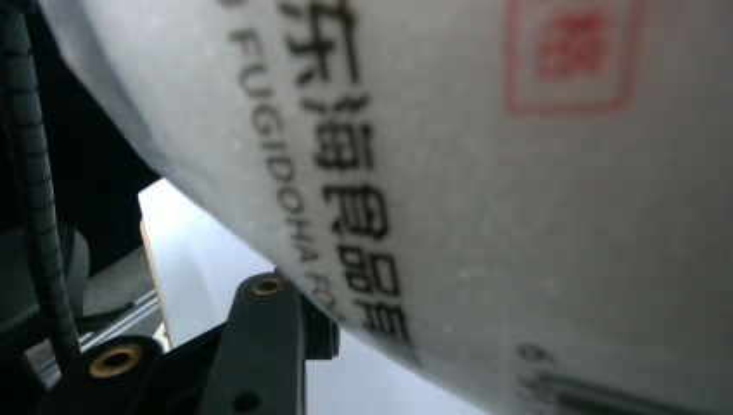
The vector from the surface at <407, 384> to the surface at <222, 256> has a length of 16.3cm.
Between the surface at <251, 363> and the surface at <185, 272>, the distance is 23.9cm.
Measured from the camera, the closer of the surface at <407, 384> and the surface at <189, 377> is the surface at <189, 377>.
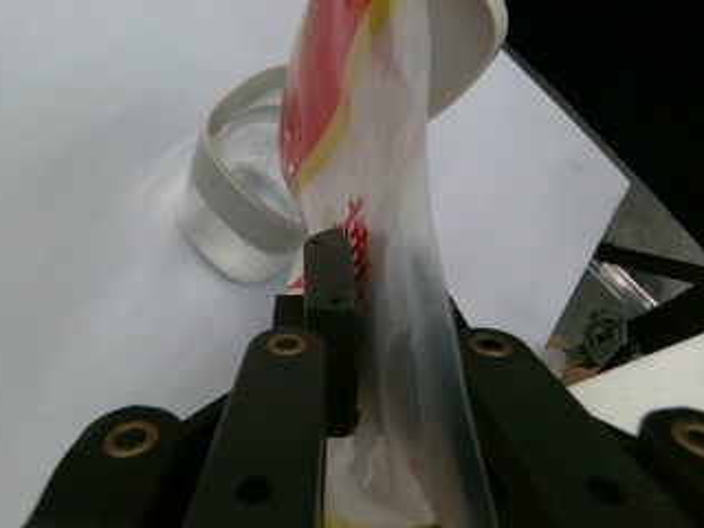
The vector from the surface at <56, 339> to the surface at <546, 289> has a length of 34.9cm.
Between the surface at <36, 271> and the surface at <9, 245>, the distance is 2.0cm.
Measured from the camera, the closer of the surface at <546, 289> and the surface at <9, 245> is the surface at <9, 245>.
